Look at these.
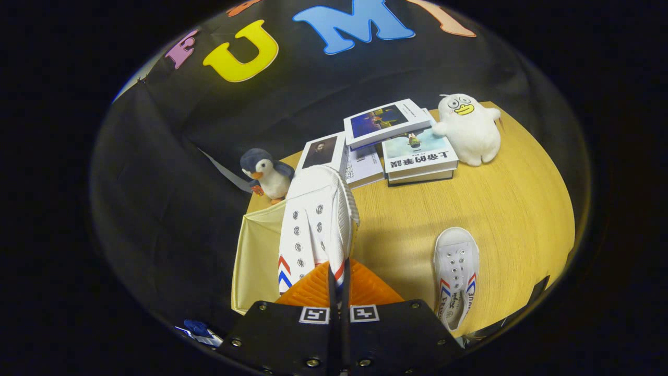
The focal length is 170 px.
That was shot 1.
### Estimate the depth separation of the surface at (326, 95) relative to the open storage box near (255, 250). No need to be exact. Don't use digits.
Two hundred thirty-five millimetres

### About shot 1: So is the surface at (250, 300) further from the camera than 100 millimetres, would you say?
Yes

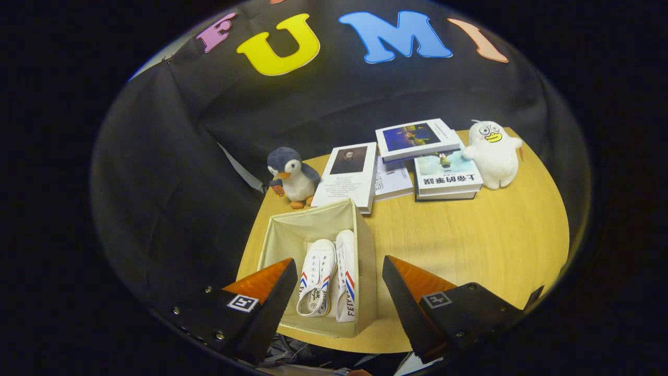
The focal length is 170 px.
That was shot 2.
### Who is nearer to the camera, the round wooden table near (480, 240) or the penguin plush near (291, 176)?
The round wooden table

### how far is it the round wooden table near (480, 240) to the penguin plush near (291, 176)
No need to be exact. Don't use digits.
Five hundred forty-nine millimetres

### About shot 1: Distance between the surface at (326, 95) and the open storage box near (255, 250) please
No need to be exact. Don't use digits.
Six hundred seventy-three millimetres

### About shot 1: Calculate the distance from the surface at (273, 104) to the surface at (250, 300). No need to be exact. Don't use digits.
Seven hundred ninety-one millimetres

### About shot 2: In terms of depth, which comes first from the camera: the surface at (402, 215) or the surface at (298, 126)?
The surface at (402, 215)

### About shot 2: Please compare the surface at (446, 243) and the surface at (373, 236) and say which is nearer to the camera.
The surface at (446, 243)

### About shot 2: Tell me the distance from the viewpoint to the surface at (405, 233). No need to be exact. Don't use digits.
Three hundred eighty-six millimetres

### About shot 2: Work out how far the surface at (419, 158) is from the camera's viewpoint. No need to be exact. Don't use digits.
Four hundred thirty-three millimetres

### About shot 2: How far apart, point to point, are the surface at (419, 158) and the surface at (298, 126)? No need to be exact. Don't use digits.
Five hundred sixty-three millimetres

